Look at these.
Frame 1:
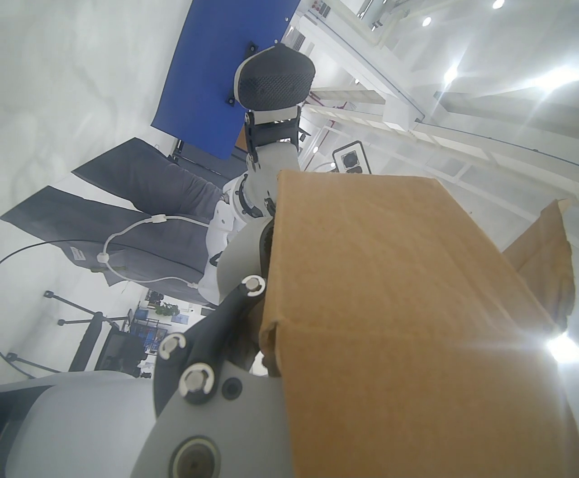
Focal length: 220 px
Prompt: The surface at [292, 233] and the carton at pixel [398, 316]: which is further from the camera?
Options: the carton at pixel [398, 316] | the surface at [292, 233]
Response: the surface at [292, 233]

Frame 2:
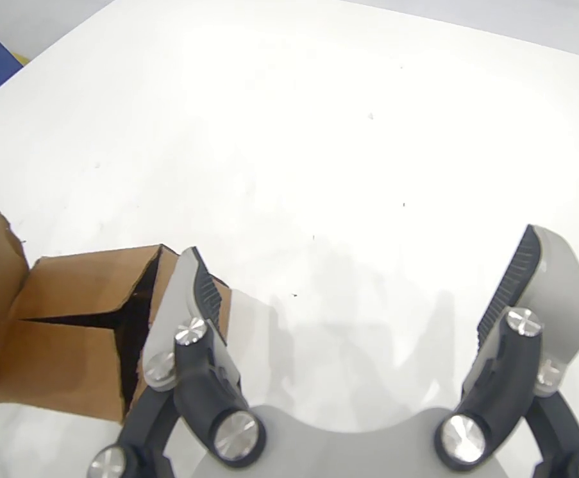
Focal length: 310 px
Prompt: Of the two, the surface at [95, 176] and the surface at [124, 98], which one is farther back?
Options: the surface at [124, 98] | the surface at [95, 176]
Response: the surface at [124, 98]

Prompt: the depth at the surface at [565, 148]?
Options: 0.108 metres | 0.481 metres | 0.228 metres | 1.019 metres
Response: 0.228 metres

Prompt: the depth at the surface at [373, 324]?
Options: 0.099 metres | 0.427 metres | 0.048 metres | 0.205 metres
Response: 0.205 metres

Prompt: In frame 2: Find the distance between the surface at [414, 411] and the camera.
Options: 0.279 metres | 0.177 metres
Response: 0.177 metres

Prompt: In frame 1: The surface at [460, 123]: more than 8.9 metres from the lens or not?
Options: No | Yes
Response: No

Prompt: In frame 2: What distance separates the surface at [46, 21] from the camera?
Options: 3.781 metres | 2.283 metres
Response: 2.283 metres

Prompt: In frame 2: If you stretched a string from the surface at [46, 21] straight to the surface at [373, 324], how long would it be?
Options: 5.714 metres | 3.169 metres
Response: 3.169 metres

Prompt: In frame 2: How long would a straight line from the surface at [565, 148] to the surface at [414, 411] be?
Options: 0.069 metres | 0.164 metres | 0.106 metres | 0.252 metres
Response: 0.252 metres

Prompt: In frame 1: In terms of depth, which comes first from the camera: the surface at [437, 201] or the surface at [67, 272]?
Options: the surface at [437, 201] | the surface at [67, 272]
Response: the surface at [437, 201]

